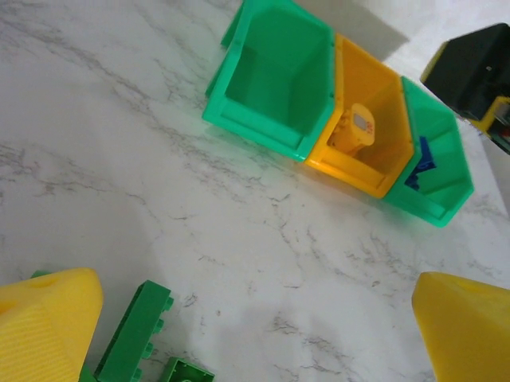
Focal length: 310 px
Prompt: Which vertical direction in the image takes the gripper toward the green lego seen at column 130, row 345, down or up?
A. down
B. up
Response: A

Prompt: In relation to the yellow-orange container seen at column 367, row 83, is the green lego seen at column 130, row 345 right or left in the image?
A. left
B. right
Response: A

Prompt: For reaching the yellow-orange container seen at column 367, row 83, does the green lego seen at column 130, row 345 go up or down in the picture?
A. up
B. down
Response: A

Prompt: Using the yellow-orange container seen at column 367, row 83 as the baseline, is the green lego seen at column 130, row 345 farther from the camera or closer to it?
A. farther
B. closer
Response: B

